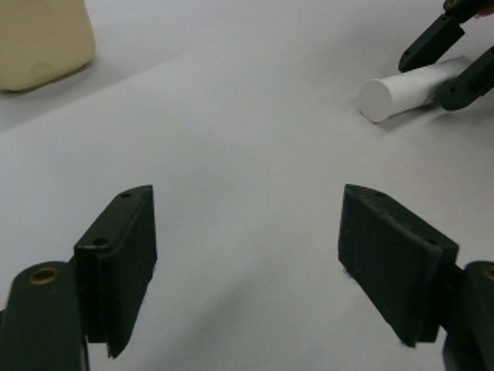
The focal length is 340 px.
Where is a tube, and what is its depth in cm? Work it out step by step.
Pixel: (403, 88)
Endpoints: (411, 72), (421, 104)
Apparent span = √((421 − 411)² + (104 − 72)²) = 34 px
Actual span ≈ 2.2 cm
Distance = focal length × actual span / apparent span = 340 × 2.2 / 34 = 22.0 cm
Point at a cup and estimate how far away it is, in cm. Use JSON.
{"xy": [13, 39], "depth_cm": 20.7}
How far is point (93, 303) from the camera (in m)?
0.070
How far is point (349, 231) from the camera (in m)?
0.094
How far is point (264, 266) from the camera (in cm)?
15.3
